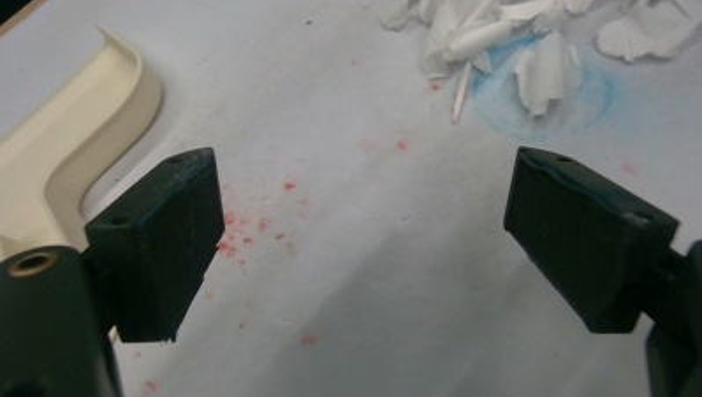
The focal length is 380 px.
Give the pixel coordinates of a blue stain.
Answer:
(592,99)

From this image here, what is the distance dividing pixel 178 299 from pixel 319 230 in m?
0.064

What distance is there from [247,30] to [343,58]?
0.070 meters

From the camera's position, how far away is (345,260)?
0.420ft

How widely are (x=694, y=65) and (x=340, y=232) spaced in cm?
12.8

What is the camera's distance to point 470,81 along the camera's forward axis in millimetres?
147

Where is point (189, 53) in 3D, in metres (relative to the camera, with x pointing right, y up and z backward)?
(-0.092, 0.083, -0.215)

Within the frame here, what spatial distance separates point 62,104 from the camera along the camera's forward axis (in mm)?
224

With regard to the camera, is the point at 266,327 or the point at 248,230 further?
the point at 248,230

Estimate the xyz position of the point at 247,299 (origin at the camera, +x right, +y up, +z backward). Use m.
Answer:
(-0.036, -0.035, -0.132)

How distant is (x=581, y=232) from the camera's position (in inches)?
2.92

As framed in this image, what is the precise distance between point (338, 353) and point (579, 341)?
0.065 m

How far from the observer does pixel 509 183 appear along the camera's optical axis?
0.124 metres

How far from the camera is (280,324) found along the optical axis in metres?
0.124

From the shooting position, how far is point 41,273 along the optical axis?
0.203 ft

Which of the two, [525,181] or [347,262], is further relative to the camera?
[347,262]

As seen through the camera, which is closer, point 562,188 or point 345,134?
point 562,188

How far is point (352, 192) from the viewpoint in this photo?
140 mm
